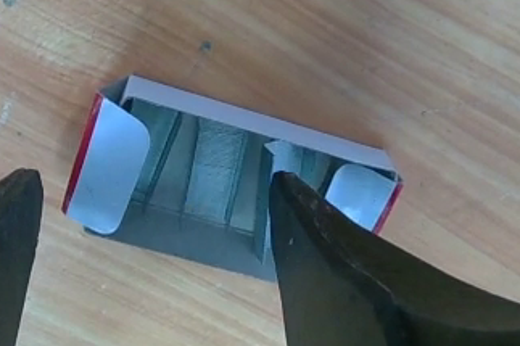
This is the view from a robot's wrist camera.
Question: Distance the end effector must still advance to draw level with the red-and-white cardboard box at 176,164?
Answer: 0.009 metres

